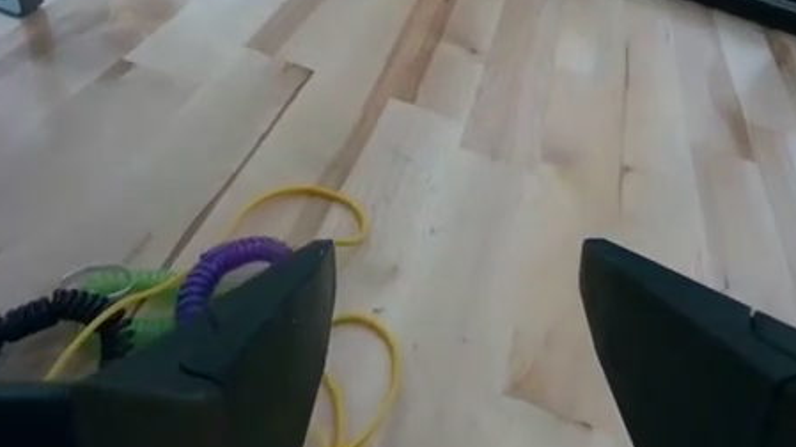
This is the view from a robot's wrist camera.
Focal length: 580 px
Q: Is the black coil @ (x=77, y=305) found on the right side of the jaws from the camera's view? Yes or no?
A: no
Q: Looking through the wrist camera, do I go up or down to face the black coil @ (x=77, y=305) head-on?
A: down
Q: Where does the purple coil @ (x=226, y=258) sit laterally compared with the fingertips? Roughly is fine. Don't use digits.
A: seventy-five millimetres to the left
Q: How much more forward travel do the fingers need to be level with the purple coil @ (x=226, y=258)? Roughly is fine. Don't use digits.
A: eighty millimetres
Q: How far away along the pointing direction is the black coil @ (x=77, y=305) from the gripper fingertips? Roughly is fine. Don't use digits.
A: fifty-four millimetres
